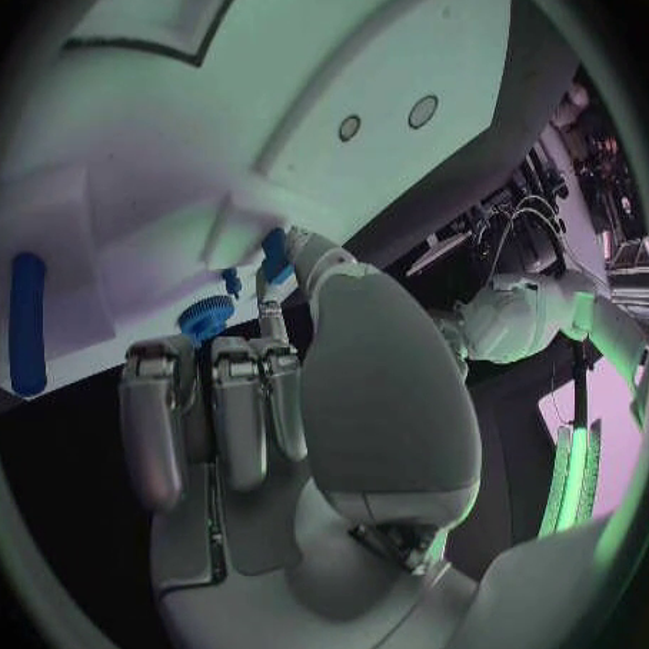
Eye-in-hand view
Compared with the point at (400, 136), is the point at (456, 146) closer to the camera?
no

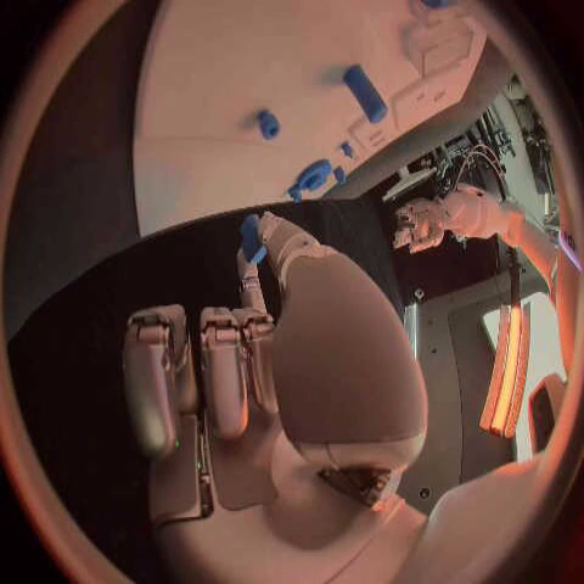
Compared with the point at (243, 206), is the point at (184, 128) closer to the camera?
yes

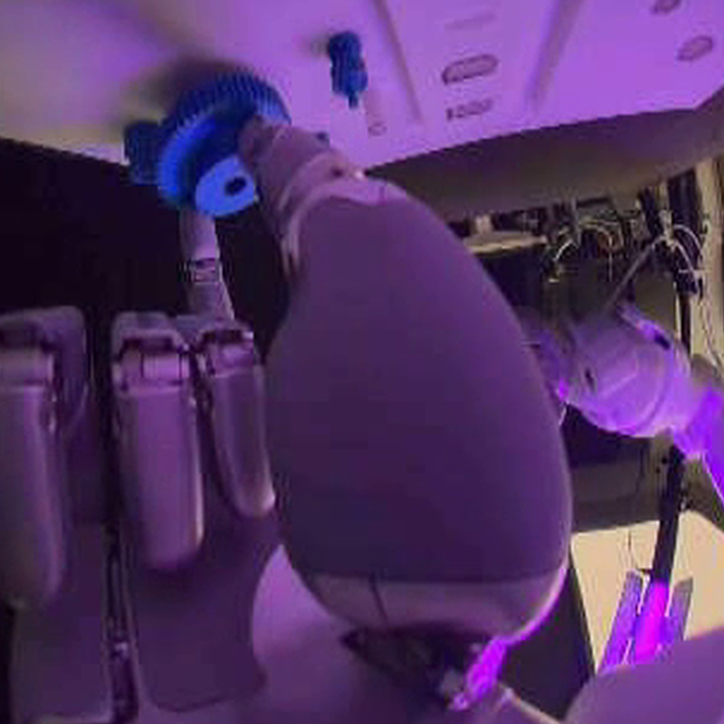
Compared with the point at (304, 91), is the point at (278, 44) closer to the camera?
yes

